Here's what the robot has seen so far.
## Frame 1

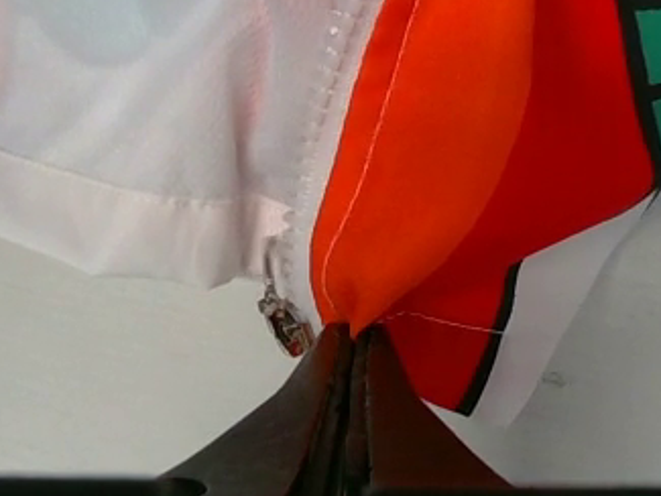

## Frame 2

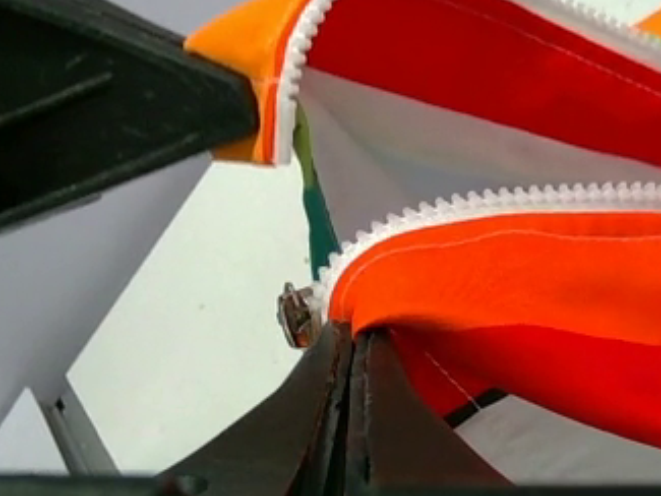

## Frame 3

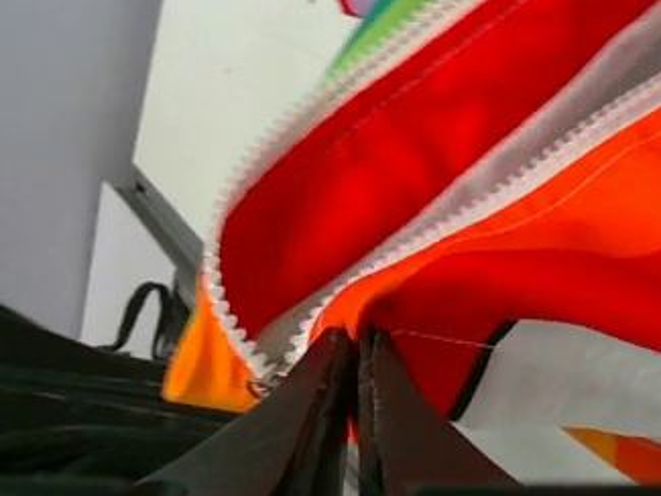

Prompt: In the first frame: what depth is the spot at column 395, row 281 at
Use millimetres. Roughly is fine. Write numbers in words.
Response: One hundred fifty millimetres

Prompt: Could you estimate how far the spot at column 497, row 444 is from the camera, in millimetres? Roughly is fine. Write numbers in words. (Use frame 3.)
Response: Three hundred sixty-five millimetres

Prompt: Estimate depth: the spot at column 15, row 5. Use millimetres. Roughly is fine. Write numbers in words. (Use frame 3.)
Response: Seven hundred fifteen millimetres

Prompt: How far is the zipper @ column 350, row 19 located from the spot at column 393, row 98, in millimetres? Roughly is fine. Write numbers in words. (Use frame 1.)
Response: Thirty-two millimetres

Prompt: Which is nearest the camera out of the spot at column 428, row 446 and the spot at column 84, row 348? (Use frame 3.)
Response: The spot at column 428, row 446

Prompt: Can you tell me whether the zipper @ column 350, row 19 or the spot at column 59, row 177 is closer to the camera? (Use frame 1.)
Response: The zipper @ column 350, row 19

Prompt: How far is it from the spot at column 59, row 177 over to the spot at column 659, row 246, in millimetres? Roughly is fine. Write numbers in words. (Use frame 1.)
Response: One hundred fifty-five millimetres

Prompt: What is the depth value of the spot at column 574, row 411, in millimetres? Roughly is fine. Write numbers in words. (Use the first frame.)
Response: Two hundred ten millimetres

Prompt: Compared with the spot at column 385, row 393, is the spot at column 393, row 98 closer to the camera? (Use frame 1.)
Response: No

